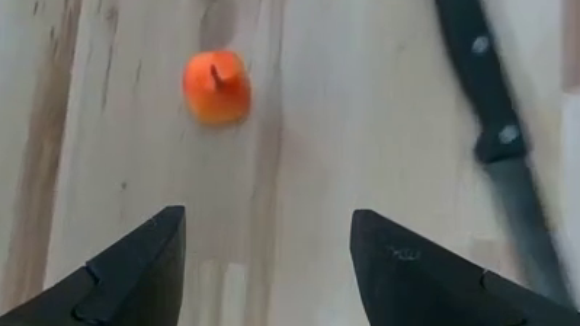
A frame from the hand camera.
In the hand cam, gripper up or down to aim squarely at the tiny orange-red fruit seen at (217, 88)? Going by the hand-eye camera, the hand must shift toward the tiny orange-red fruit seen at (217, 88) up.
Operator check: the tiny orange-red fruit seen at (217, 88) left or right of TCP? In the photo, the tiny orange-red fruit seen at (217, 88) is found to the left of the gripper.
